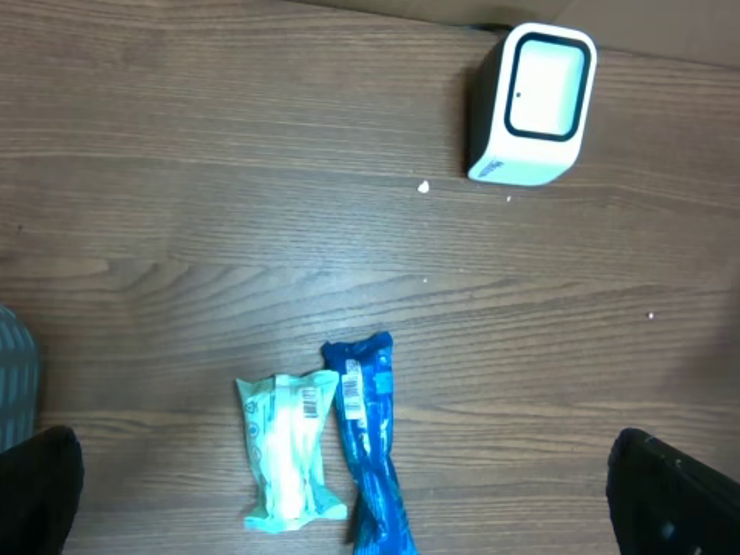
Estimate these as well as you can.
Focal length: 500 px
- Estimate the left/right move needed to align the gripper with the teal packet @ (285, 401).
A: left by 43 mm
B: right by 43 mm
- A
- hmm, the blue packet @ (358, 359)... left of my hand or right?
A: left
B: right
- B
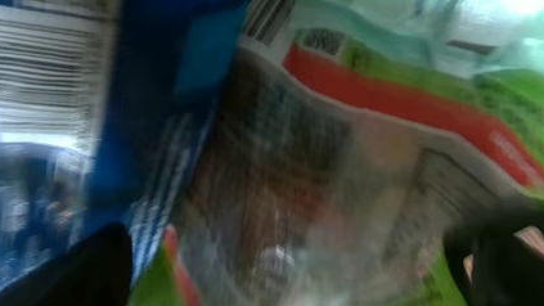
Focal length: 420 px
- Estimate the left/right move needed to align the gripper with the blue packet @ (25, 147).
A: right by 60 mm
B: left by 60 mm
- B
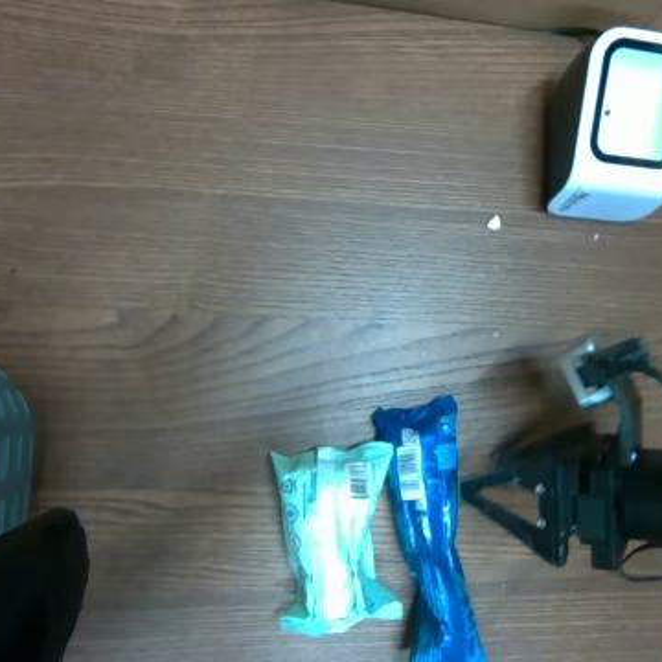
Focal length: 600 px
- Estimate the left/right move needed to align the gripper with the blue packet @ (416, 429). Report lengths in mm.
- Right by 16 mm.
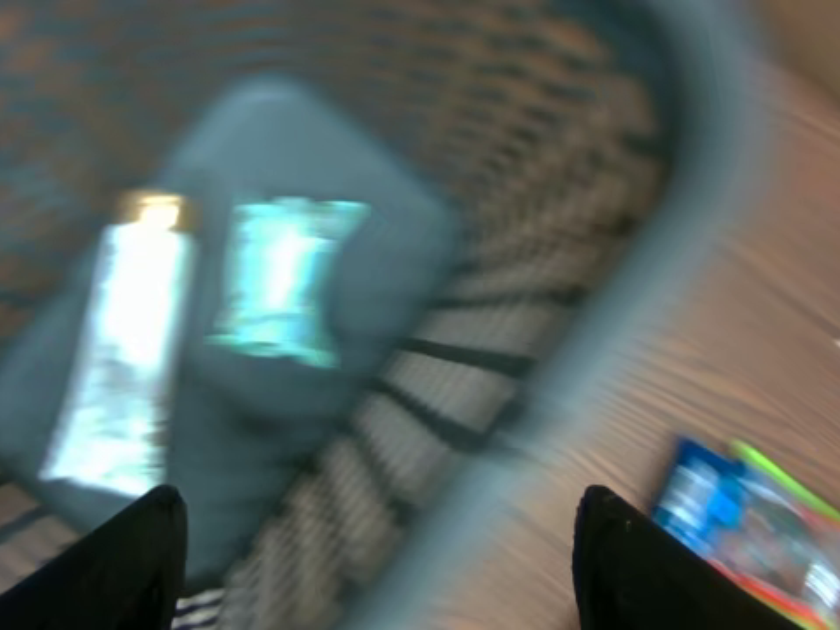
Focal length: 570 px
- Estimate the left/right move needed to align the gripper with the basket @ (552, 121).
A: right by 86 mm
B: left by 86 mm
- A
